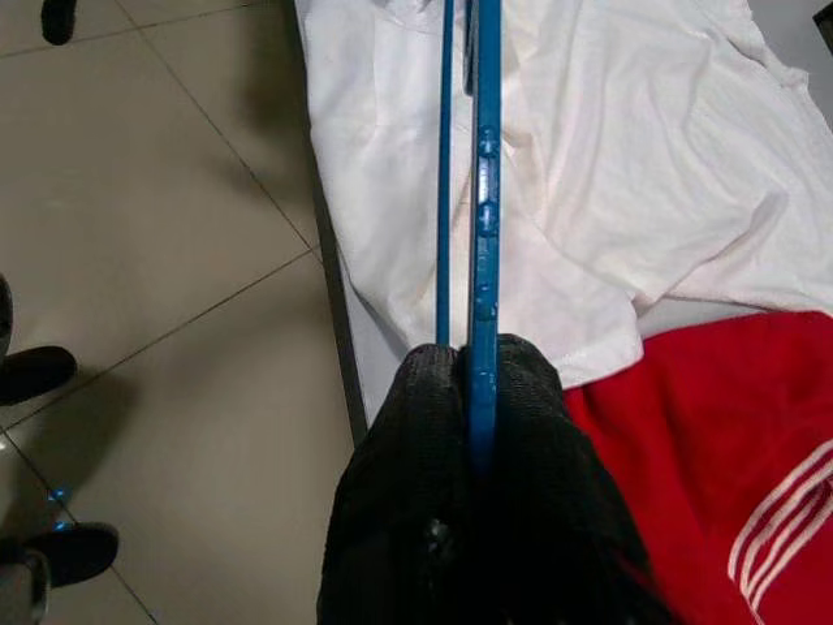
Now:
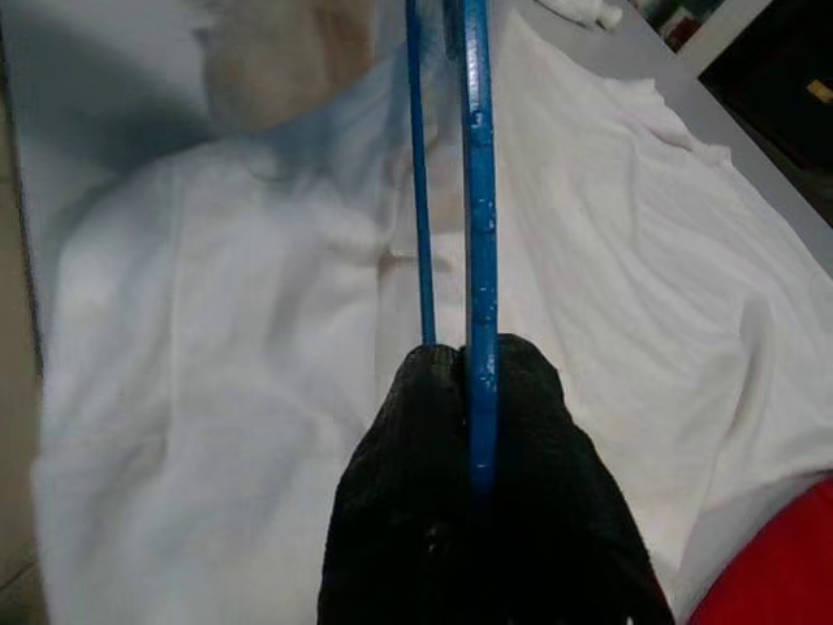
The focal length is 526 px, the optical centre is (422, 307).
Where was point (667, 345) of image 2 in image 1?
[686, 197]
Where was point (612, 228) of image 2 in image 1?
[667, 109]
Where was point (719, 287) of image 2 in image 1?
[748, 175]
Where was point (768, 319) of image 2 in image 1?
[783, 209]
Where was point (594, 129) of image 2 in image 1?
[676, 30]
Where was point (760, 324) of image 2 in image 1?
[774, 210]
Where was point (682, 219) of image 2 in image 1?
[734, 119]
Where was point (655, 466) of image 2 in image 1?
[651, 258]
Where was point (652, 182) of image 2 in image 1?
[717, 85]
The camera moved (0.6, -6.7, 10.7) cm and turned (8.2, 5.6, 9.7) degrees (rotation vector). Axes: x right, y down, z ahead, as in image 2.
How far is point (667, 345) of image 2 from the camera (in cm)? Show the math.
Match in image 1: (686, 197)
Lens distortion: small
Without the rotation = (686, 197) rotated by (-8.2, -5.6, -9.7) degrees = (605, 241)
Disparity in y = 241 - 345 = -104 px
Pixels from centre = 241 - 307 = -66 px
Depth = (focal length · move down - pixels from centre · move ahead) / disparity = (526 · (-6.7) - (-66) · 10.7) / (-104) = (-3524.2 - (-706.2)) / (-104) = -2818 / (-104) = 27.1 cm
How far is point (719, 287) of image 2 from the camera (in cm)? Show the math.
Match in image 1: (748, 175)
Lens distortion: small
Without the rotation = (748, 175) rotated by (-8.2, -5.6, -9.7) degrees = (654, 213)
Disparity in y = 213 - 287 = -74 px
Pixels from centre = 213 - 307 = -94 px
Depth = (focal length · move down - pixels from centre · move ahead) / disparity = (526 · (-6.7) - (-94) · 10.7) / (-74) = (-3524.2 - (-1005.8)) / (-74) = -2518.4 / (-74) = 34.0 cm
